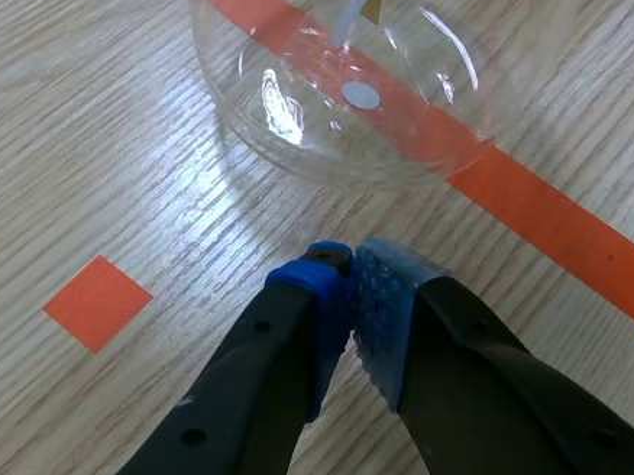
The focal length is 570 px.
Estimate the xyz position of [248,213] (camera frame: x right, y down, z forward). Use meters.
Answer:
(-0.019, -0.007, 0.158)

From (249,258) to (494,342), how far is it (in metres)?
0.08

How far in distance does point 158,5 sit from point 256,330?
14.3 cm

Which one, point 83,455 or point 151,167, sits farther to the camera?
point 151,167

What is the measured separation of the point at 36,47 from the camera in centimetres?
18.1

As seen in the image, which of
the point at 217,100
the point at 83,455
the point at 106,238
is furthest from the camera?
the point at 217,100

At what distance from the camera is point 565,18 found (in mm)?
194

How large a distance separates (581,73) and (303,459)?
0.15 meters

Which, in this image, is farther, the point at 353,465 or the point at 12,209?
the point at 12,209

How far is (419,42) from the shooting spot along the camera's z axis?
181mm

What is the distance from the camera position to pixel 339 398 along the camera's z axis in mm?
137

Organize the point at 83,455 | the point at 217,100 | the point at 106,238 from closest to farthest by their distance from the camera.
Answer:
the point at 83,455, the point at 106,238, the point at 217,100

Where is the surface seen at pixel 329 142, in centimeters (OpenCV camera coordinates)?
(0.4, -2.8, 16.8)

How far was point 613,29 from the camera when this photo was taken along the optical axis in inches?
7.59

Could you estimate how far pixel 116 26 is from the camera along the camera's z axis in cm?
18.6

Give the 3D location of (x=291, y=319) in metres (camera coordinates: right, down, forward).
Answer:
(-0.004, 0.013, 0.092)

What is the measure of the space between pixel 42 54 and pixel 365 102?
104 millimetres

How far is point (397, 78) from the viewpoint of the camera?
7.06 inches

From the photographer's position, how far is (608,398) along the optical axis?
0.454ft

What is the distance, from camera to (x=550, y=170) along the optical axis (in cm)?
16.7

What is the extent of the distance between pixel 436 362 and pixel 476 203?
79mm

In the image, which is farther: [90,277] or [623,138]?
[623,138]

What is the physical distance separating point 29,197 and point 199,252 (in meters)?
0.05
